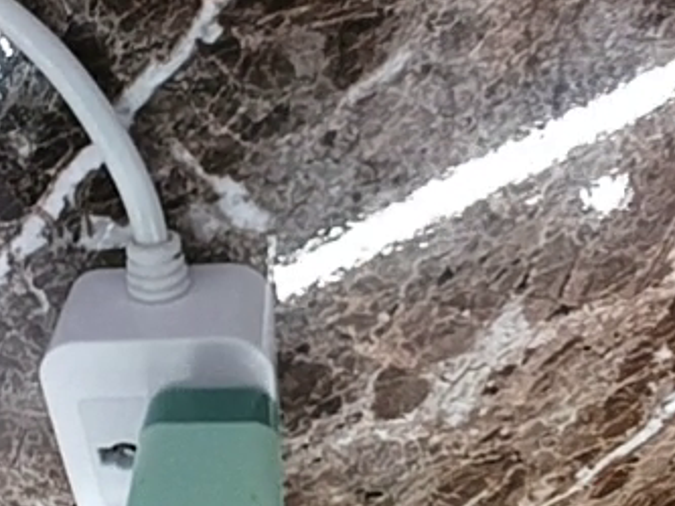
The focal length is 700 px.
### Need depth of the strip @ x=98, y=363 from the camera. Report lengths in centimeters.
13.1

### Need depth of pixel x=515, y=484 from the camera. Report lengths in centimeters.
20.0

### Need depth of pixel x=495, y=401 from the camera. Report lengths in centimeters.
18.4

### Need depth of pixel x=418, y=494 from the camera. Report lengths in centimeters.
19.8

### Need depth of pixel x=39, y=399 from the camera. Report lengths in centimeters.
17.1

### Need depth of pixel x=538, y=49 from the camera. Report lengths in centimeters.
14.2

